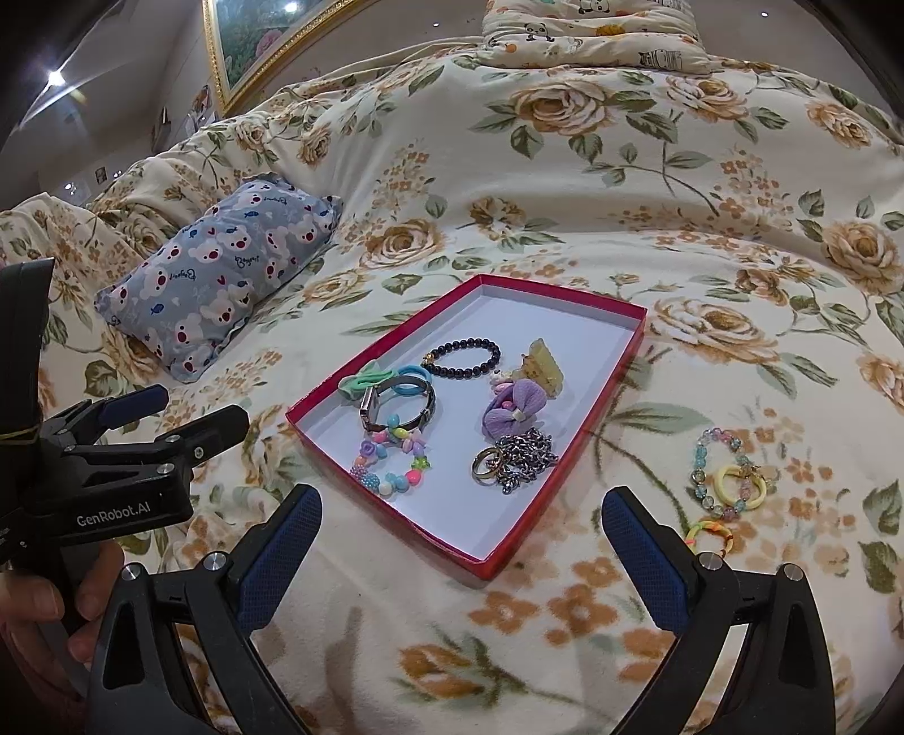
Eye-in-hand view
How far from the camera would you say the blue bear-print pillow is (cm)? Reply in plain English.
Roughly 50.1 cm.
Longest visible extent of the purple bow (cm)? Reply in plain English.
About 4.9 cm.
